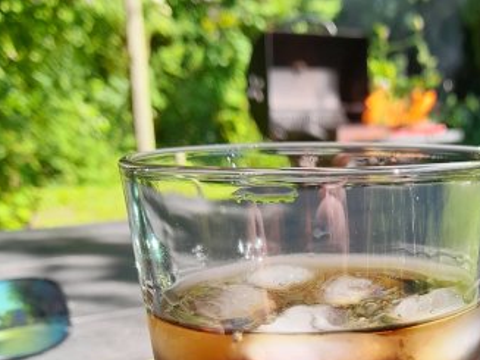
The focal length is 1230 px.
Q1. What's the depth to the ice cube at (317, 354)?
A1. 271 mm

